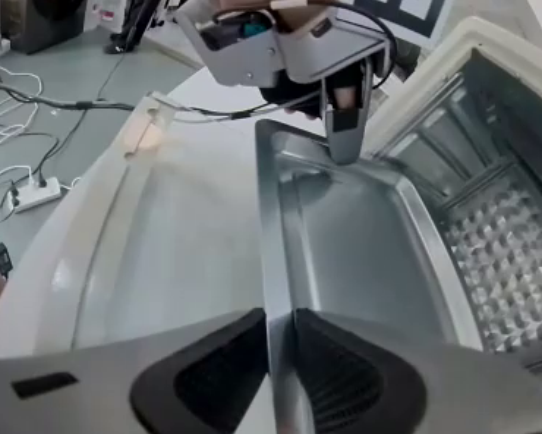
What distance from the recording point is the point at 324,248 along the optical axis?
149 millimetres

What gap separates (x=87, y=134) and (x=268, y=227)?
61.03 inches

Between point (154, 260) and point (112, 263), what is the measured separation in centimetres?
4.8

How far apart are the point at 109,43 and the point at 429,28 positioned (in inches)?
99.89

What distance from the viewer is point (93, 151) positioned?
3.451 feet

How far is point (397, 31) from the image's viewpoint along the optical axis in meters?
0.08

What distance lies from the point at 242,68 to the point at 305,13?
0.175 feet

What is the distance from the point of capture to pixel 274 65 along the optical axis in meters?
0.12

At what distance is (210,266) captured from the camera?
164 mm

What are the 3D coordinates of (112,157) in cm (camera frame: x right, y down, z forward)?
(-10.2, -3.7, 12.1)

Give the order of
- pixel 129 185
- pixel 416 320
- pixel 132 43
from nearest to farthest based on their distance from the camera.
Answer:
pixel 129 185
pixel 416 320
pixel 132 43

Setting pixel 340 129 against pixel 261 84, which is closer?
pixel 261 84

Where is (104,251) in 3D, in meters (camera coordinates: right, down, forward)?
(-0.084, 0.018, 0.097)

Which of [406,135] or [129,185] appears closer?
[129,185]

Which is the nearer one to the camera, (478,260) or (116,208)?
(116,208)

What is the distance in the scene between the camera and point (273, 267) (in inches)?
4.55

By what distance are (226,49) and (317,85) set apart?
78 millimetres

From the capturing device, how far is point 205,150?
0.746 ft

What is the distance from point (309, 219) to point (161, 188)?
0.412 feet

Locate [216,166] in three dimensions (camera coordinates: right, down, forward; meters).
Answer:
(-0.057, -0.052, 0.221)

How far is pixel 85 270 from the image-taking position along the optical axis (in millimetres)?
87

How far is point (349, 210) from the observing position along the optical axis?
0.581ft

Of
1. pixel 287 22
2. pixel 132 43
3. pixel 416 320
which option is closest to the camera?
pixel 287 22
